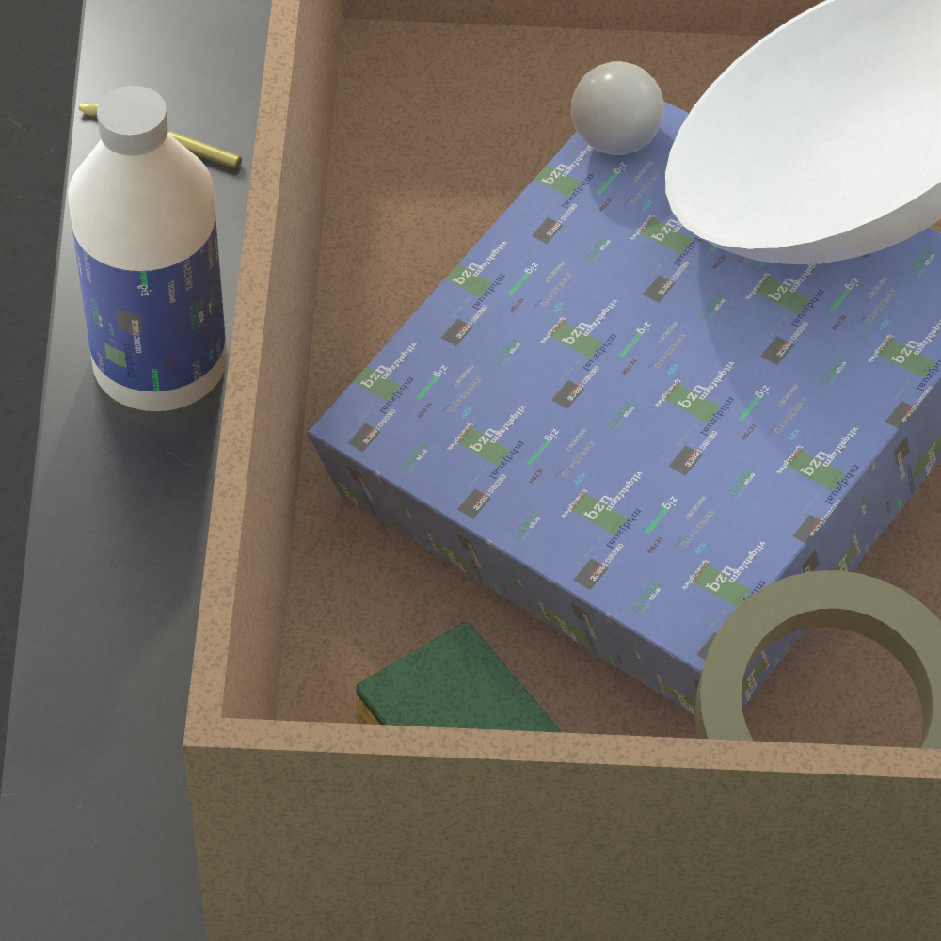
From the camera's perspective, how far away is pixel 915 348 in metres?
1.13

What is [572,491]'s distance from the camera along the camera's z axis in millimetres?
1132

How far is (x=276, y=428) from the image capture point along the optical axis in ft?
3.57

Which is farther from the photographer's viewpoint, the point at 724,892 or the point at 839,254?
the point at 839,254

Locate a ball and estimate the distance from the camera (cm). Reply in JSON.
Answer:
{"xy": [617, 108], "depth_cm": 119.2}

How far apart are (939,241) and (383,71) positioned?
367 mm

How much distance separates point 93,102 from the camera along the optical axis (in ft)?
4.54

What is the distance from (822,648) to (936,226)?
0.884 feet

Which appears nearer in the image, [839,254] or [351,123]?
[839,254]

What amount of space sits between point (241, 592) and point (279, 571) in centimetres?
18.3

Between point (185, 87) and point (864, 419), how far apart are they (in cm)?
45.8

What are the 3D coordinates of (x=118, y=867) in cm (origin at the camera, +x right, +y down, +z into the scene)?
(-14.9, 16.8, 111.2)

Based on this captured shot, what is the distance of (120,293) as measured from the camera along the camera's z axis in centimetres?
119.3

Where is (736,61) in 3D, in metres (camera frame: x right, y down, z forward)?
(0.122, -0.188, 1.207)

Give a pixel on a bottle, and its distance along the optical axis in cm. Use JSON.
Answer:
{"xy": [148, 258], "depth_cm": 117.2}

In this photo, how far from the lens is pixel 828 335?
1143 mm

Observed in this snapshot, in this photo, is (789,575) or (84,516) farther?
(84,516)

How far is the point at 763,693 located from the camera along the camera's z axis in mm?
1168

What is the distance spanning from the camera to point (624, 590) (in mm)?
1099
